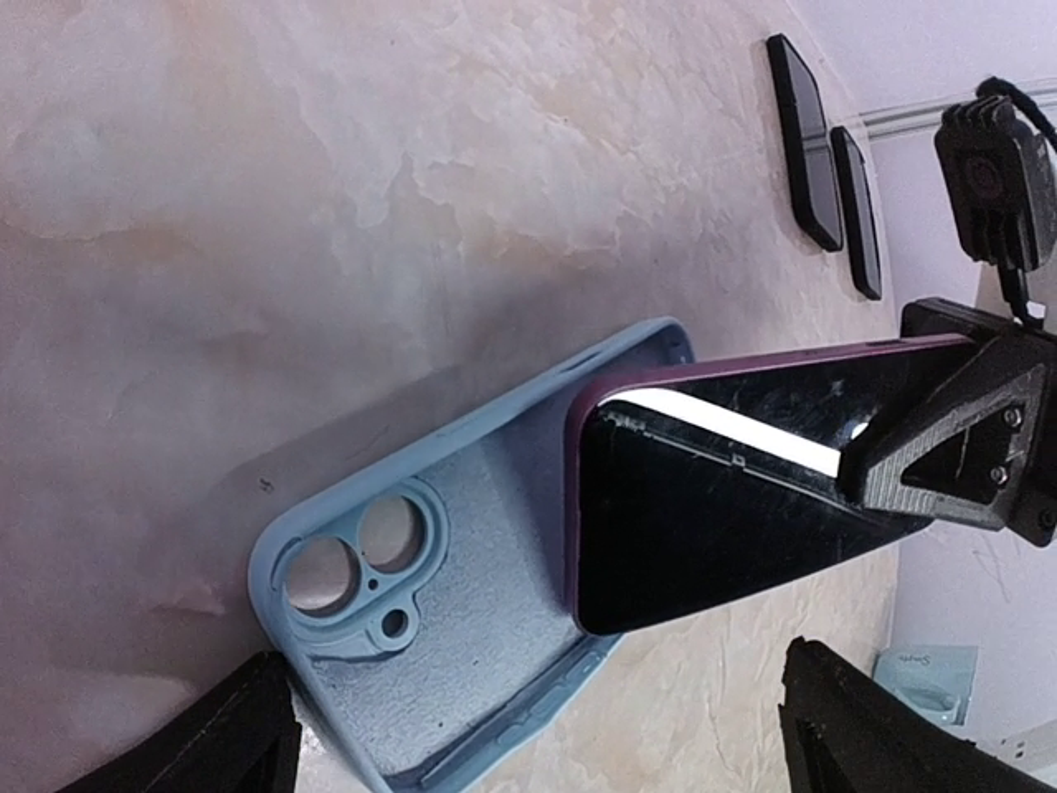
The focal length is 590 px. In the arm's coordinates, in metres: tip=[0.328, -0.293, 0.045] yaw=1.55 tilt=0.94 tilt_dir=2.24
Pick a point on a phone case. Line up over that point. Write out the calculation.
Phone case: pixel (446, 660)
Where the gripper would land: (419, 641)
Error right in the image ≈ 0.007 m
Error up in the image ≈ -0.007 m
Image right, in the arm's axes = (cos(yaw), sin(yaw)) = (cos(1.55), sin(1.55)) = (0.021, 1.000)
Image up, in the arm's axes = (-sin(yaw), cos(yaw)) = (-1.000, 0.021)
Move = error right × image right + error up × image up = 0.007 × (0.021, 1.000) + (-0.007) × (-1.000, 0.021) = (0.007, 0.007) m
Target = tip + move = (0.328, -0.293) + (0.007, 0.007) = (0.335, -0.286) m
Length of the move = √(0.007² + 0.007²) = 0.010 m
Lined up before moving (within 0.02 m)? 0.010 < 0.02, so yes
